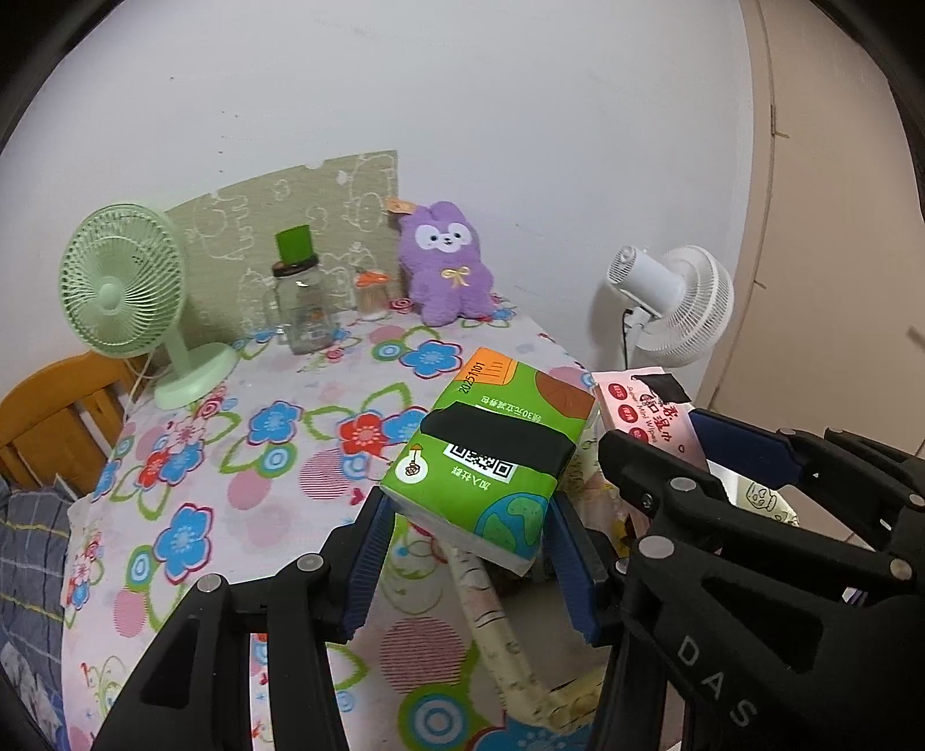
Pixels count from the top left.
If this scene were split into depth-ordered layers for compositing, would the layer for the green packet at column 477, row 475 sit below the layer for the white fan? no
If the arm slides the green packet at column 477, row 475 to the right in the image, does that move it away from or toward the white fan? toward
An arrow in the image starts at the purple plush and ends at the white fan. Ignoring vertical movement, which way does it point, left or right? right
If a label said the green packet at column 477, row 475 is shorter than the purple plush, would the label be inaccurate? no
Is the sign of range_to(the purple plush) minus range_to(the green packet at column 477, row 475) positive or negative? positive
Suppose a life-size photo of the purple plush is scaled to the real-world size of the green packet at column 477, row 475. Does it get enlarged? no
